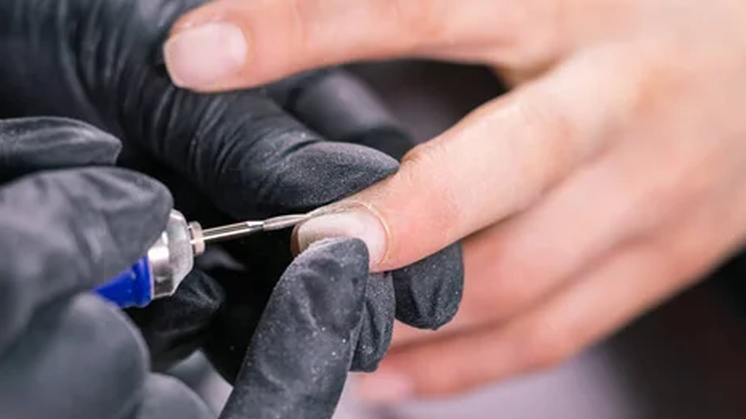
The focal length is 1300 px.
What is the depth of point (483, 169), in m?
0.223
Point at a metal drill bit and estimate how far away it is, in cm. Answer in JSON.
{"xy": [251, 228], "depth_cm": 19.2}
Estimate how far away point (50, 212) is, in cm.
16.2
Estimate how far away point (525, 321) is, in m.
0.270
